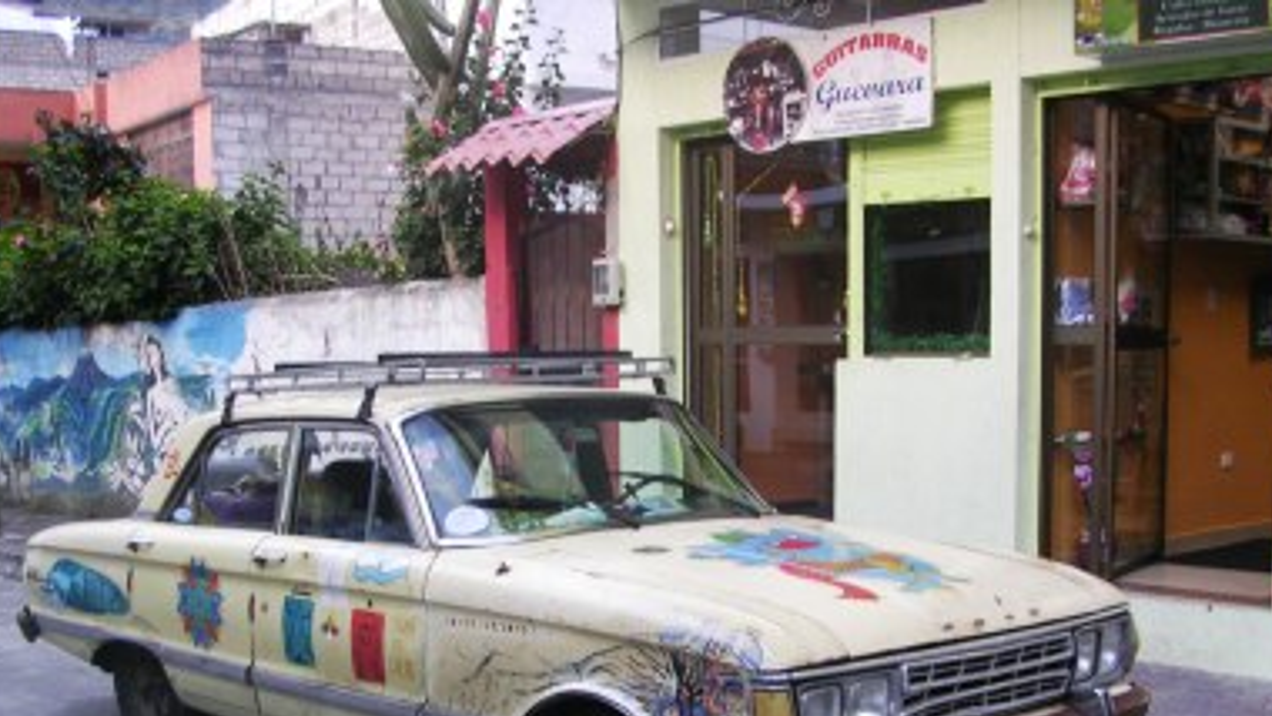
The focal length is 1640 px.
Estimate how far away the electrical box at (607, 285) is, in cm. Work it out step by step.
Edges: (604, 255), (605, 309)
True size ≈ 32.1 cm
Apparent size = sqrt((605 - 604)^2 + (309 - 255)^2) = 54 px
Depth = focal length * true size / apparent size = 1640 * 32.1 / 54 = 974.9 cm
